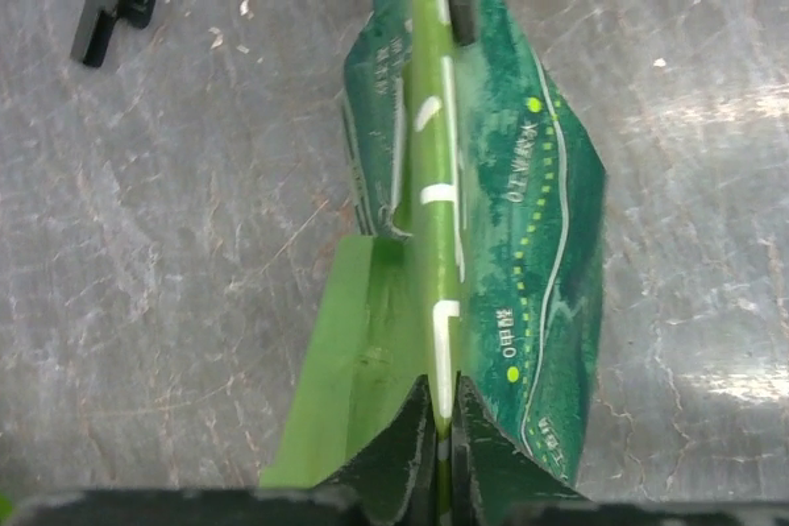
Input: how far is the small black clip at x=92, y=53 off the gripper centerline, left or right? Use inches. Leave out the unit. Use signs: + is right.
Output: -8.6
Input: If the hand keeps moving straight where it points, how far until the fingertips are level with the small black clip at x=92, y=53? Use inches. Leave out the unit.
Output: 10.4
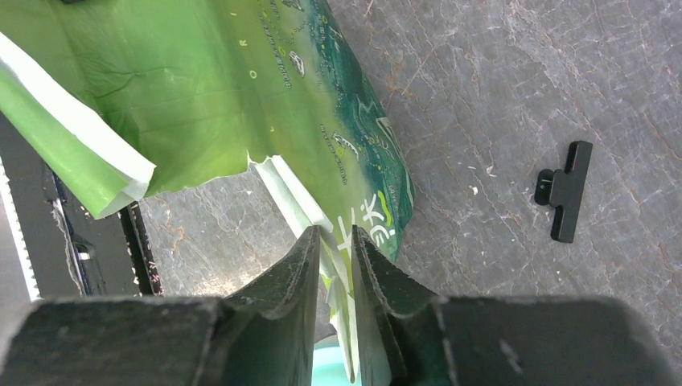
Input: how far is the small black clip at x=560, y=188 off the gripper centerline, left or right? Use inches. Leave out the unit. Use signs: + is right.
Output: 8.4
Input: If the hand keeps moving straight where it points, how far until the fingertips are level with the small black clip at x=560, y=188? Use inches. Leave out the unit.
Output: 5.1
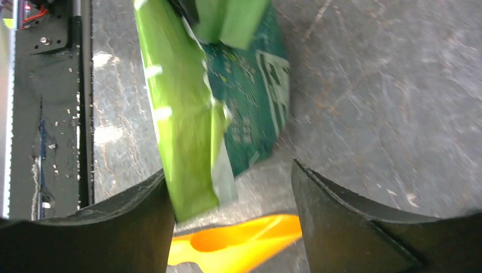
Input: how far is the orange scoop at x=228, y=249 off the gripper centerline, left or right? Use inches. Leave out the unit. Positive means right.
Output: -0.3
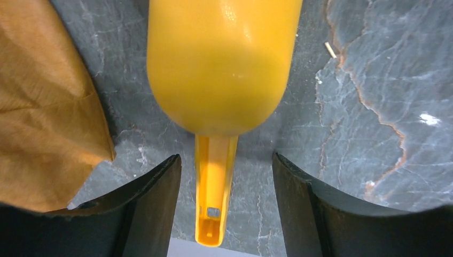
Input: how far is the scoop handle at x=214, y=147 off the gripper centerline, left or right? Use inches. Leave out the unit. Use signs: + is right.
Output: -0.3
